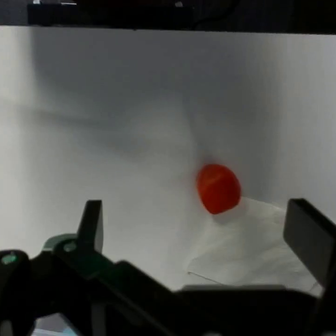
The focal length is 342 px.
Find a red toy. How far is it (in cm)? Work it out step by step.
Location: (218, 189)
Endpoints: (212, 163), (224, 212)
Apparent span = √((224 - 212)² + (212 - 163)²) = 50 px
Physical span ≈ 6.1 cm
Depth = focal length × physical span / apparent span = 342 × 6.1 / 50 = 41.7 cm
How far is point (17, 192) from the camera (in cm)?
45.0
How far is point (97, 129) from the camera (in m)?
0.421
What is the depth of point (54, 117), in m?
0.419
